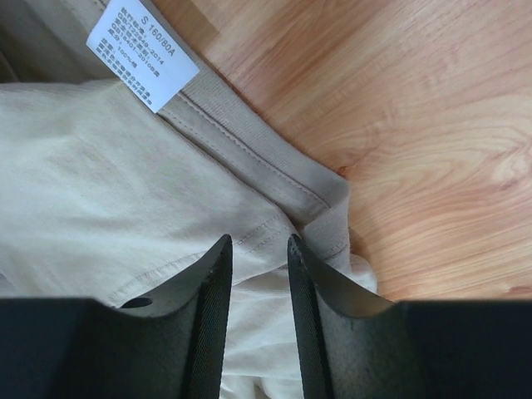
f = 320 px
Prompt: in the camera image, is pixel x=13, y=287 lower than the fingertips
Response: yes

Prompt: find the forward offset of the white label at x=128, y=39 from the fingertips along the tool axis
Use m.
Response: 0.021 metres

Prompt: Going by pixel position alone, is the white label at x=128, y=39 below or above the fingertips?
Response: above

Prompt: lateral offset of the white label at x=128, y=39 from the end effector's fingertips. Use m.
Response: 0.041 metres to the left

